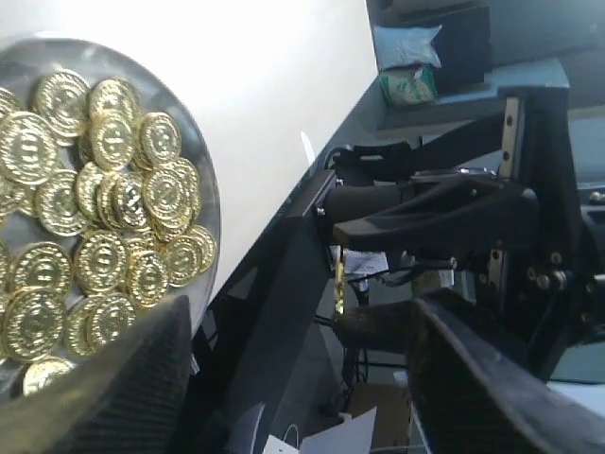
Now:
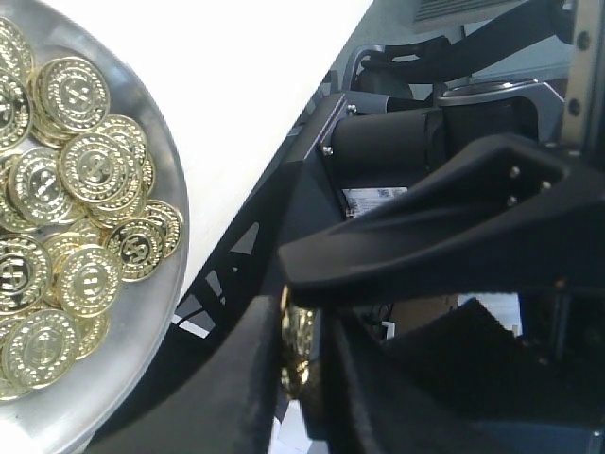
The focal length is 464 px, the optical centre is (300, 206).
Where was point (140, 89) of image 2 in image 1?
[201, 144]
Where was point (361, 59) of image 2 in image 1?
[332, 154]
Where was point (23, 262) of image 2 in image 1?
[111, 253]
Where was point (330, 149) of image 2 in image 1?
[323, 211]
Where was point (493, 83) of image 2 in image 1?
[453, 169]
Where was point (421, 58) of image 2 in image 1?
[385, 158]
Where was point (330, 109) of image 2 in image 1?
[322, 180]
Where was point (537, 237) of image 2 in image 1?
[486, 217]
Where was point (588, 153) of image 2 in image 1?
[514, 180]
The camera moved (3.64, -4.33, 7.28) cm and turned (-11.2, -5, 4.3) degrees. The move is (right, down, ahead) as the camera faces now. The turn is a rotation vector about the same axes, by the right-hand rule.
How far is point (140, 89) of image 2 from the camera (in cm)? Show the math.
Match in image 1: (201, 144)
Lens distortion: small
With the camera's turn undone = (201, 144) rotated by (11.2, 5, -4.3) degrees = (231, 56)
Parallax in x = 231 - 140 = 91 px
Pixels from centre = 231 - 300 = -69 px
Depth = (focal length × move right - pixels from centre × move ahead) / parallax = (464 × 3.64 - (-69) × 7.28) / 91 = (1688.96 - (-502.32)) / 91 = 2191.28 / 91 = 24.1 cm
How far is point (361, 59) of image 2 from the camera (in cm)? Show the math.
Match in image 1: (332, 154)
Lens distortion: small
With the camera's turn undone = (332, 154) rotated by (11.2, 5, -4.3) degrees = (368, 54)
Parallax in x = 368 - 361 = 7 px, too small to triangulate
Depth by eye ≈ 170.1 cm
